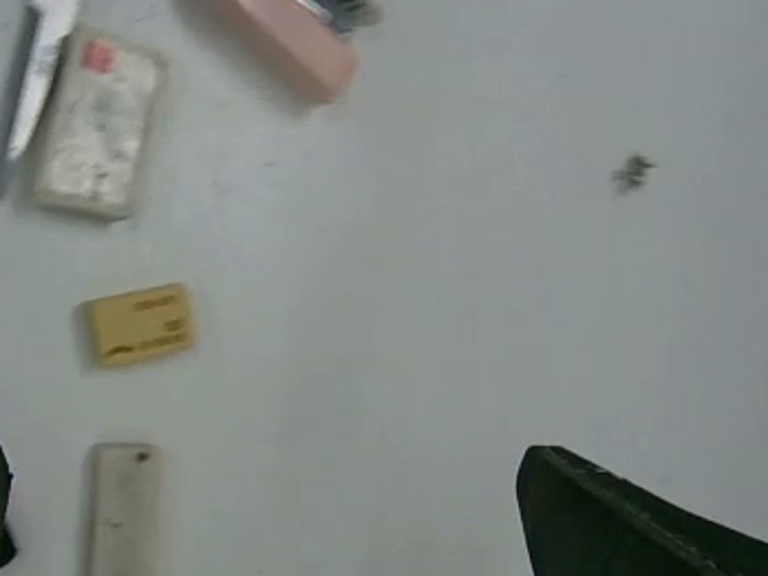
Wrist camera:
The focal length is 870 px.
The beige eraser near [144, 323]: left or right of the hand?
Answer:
left
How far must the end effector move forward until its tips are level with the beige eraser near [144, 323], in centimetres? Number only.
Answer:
10.8
